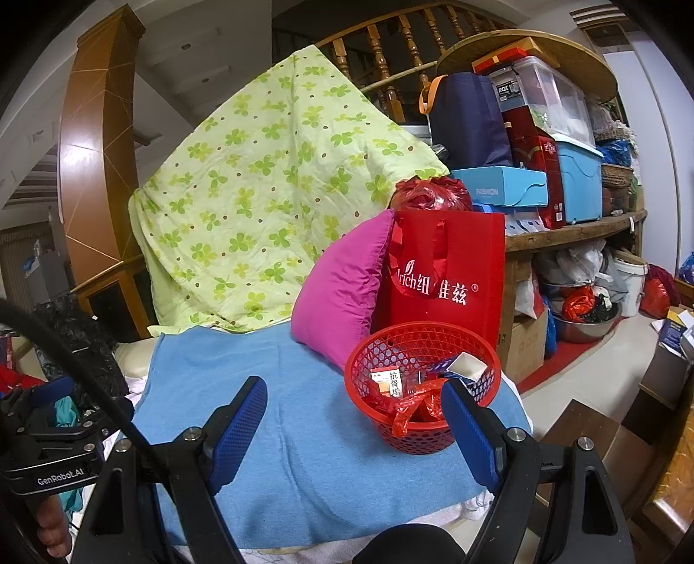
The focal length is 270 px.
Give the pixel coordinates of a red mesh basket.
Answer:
(423, 386)

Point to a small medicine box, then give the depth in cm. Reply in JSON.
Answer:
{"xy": [387, 382], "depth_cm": 41.6}

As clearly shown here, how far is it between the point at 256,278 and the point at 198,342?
42.2 centimetres

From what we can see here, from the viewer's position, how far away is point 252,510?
0.308 metres

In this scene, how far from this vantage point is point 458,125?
0.632 meters

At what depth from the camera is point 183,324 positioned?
111.5 cm

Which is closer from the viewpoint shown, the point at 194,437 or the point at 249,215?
the point at 194,437

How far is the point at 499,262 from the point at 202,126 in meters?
1.441

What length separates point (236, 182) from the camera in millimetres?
1089

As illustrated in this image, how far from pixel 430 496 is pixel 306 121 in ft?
4.142

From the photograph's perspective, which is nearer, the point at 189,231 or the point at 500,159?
the point at 500,159

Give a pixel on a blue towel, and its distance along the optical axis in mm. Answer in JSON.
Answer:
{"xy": [304, 438], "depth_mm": 445}

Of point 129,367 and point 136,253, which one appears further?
point 136,253

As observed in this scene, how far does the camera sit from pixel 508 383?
49.2 cm

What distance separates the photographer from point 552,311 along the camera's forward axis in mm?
1061

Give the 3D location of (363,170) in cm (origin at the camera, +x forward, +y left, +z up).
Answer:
(80.8, -4.2, 45.2)

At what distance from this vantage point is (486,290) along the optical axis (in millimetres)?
418

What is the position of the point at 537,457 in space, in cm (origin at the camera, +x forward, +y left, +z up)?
(6.2, -6.2, -5.0)

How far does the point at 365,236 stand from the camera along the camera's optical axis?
1.982 ft

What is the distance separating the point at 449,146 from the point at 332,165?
0.414 m

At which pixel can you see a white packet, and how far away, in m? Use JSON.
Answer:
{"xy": [466, 365], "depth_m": 0.374}
